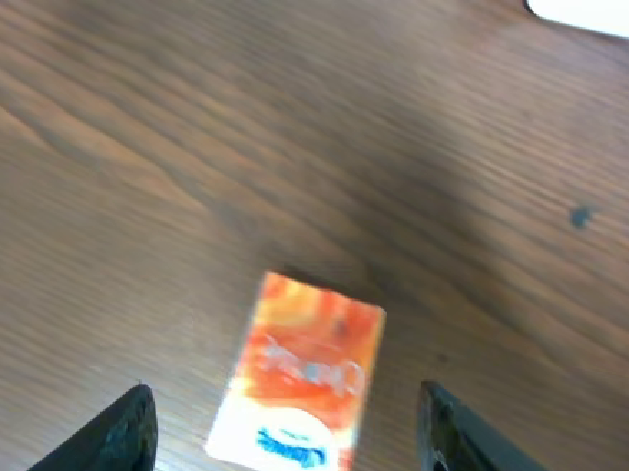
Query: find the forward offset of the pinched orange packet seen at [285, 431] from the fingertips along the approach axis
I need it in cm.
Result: ~6 centimeters.
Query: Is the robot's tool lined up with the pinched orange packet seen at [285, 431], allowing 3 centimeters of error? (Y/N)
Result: N.
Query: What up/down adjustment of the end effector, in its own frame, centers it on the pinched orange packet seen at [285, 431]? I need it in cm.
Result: Down: 6 centimeters.
